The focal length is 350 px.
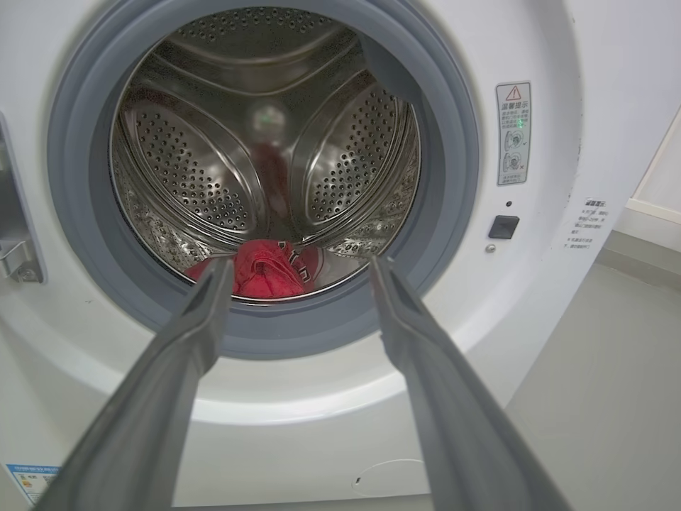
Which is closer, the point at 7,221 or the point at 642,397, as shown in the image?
the point at 7,221

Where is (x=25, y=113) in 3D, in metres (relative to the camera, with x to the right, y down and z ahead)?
(-0.217, -0.098, 0.214)

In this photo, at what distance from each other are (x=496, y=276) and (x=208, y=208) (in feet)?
1.760

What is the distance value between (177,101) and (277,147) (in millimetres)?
186

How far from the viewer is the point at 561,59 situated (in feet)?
0.819

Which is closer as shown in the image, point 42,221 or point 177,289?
point 42,221

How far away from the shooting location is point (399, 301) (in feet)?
0.294

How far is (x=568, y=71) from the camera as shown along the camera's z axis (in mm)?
253

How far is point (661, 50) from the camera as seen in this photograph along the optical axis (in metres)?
0.250

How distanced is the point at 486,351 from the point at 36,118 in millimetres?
450

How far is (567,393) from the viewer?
0.822 metres

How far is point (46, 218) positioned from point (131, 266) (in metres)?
0.082

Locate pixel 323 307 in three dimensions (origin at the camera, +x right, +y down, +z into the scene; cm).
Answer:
(-2.0, 6.1, 40.6)

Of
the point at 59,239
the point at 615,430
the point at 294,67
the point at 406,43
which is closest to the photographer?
the point at 406,43

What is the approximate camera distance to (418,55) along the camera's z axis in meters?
0.237

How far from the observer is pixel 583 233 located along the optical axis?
326 mm

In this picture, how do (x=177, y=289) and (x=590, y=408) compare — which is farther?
(x=590, y=408)

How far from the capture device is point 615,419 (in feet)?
2.538

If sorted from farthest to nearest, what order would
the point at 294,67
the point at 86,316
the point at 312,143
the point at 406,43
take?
the point at 312,143 > the point at 294,67 > the point at 86,316 > the point at 406,43

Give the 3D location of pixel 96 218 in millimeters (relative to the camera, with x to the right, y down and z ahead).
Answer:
(-198, -30, 265)

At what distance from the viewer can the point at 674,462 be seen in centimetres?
69.8

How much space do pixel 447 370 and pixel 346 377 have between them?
14.11 inches

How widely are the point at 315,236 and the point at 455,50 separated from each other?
512 millimetres
